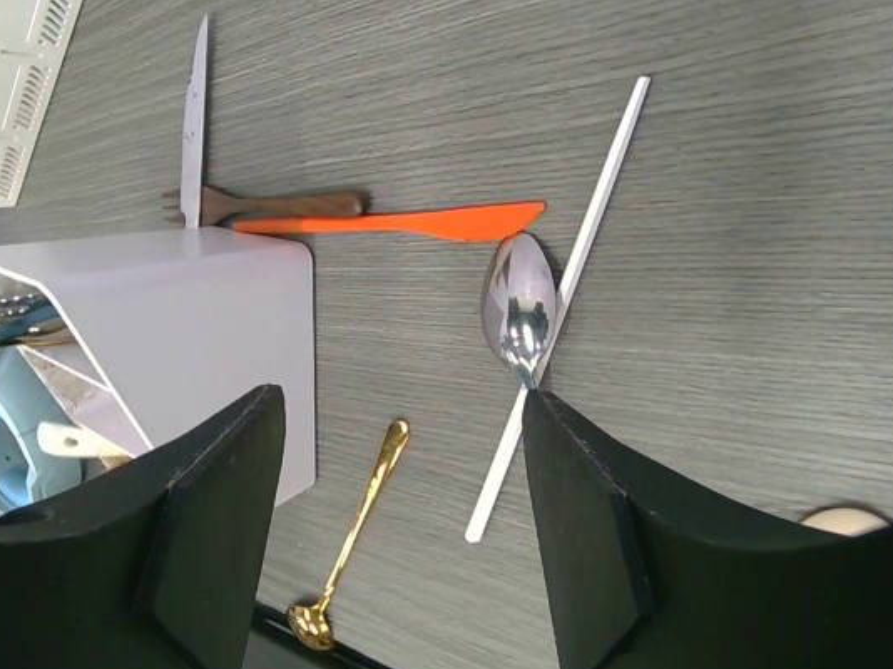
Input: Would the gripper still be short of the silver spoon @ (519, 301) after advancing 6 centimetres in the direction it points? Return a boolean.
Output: true
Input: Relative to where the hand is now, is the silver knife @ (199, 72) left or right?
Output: left
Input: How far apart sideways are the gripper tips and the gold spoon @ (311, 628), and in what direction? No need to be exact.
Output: 6 centimetres to the left
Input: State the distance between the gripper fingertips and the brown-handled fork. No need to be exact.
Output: 26 centimetres
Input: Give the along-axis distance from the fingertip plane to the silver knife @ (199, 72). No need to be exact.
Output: 25 centimetres
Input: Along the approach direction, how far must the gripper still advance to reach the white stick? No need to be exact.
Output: 6 centimetres
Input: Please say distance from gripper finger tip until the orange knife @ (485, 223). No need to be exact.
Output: 14 centimetres
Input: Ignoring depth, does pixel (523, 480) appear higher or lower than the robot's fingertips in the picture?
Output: lower
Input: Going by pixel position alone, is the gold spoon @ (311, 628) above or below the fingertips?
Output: below
